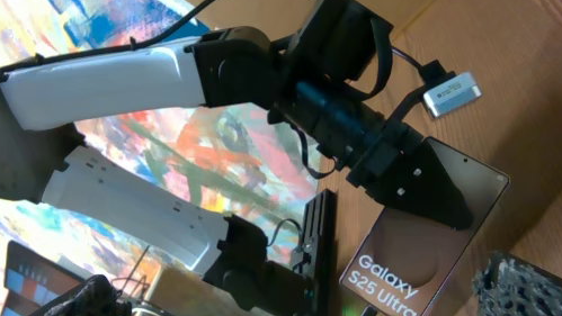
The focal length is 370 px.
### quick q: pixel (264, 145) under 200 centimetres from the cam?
Yes

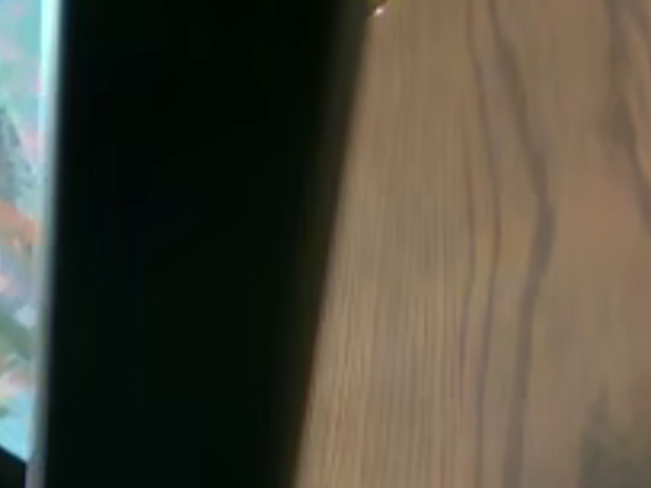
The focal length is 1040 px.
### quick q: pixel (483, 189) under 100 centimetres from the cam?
Yes

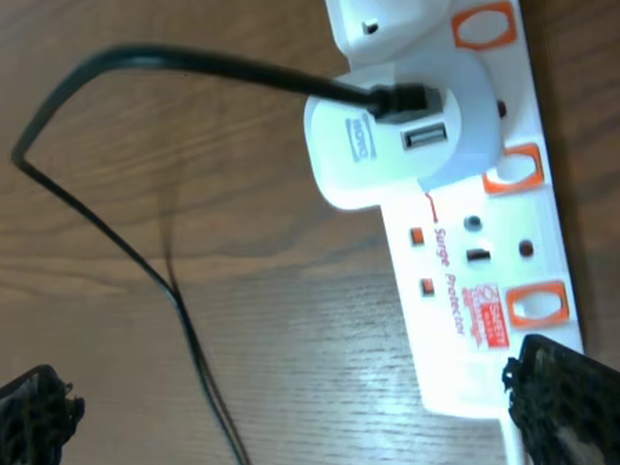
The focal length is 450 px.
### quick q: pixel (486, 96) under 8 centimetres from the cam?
No

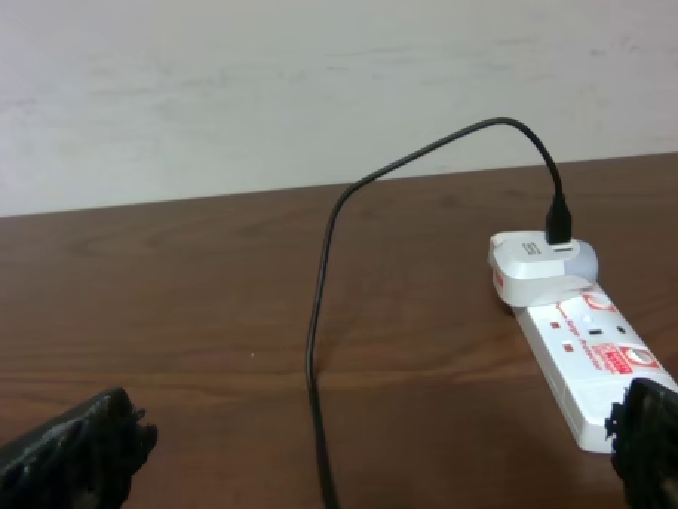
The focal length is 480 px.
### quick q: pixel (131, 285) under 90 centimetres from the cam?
Yes

